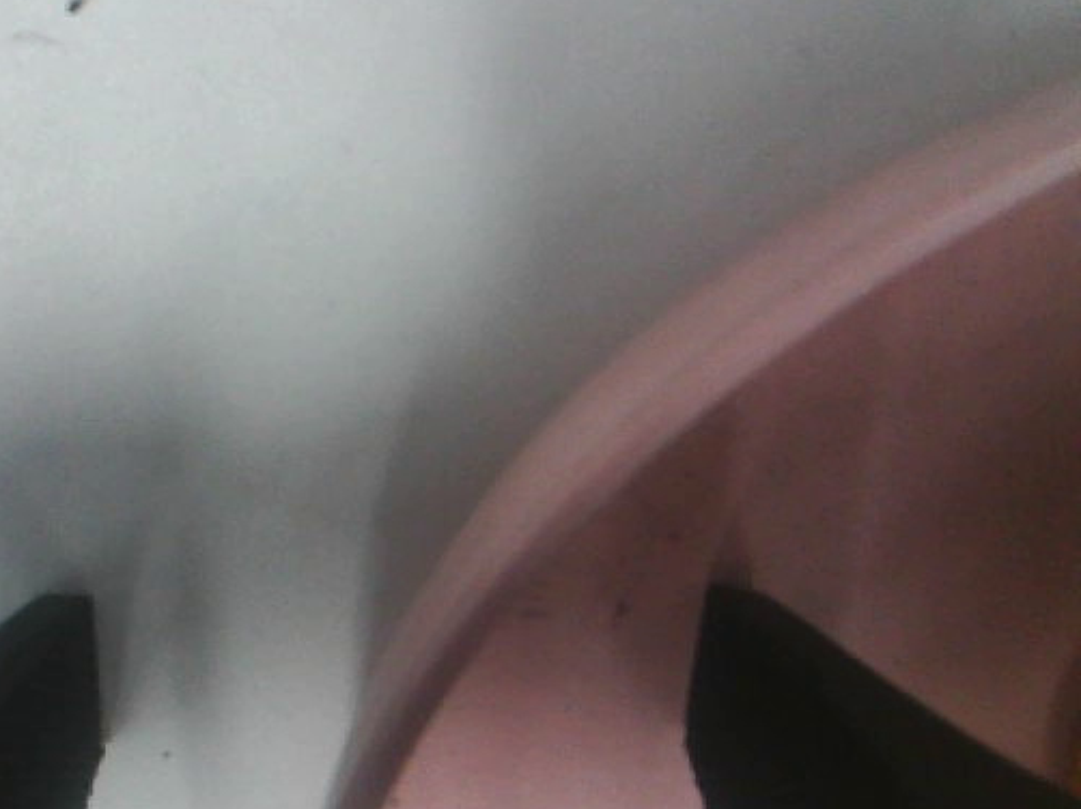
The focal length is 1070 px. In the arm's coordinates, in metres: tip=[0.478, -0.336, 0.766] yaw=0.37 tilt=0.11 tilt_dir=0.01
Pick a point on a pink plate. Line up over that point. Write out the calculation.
Pink plate: pixel (565, 476)
Where the gripper would land: (392, 662)
Offset right in the picture ≈ 0.019 m
Offset up in the picture ≈ 0.023 m
Picture right, in the arm's axes = (cos(yaw), sin(yaw)) = (cos(0.37), sin(0.37)) = (0.932, 0.362)
Picture up, in the arm's axes = (-sin(yaw), cos(yaw)) = (-0.362, 0.932)
Move = offset right · picture right + offset up · picture up = 0.019 · (0.932, 0.362) + 0.023 · (-0.362, 0.932) = (0.009, 0.028) m
Goal = tip + move = (0.478, -0.336) + (0.009, 0.028) = (0.487, -0.308) m
Distance to move = √(0.009² + 0.028²) = 0.029 m
Lined up already (within 0.02 m)? 0.029 ≥ 0.02, so no
